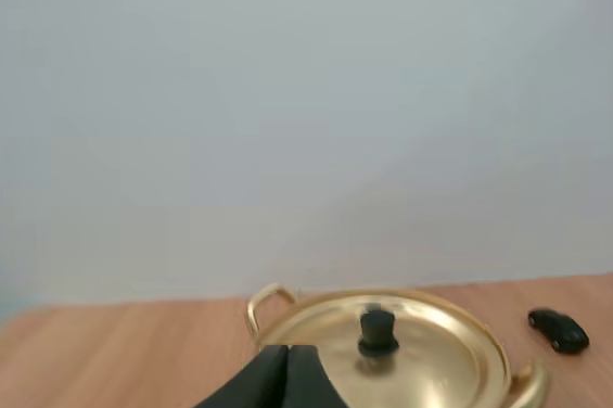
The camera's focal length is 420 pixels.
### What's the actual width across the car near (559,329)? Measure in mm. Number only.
31

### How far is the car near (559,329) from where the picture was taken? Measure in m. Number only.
0.397

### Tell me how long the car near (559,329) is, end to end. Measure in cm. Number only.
6.0

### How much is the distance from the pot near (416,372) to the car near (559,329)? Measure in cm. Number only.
20.8

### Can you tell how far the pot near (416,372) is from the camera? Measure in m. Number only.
0.265

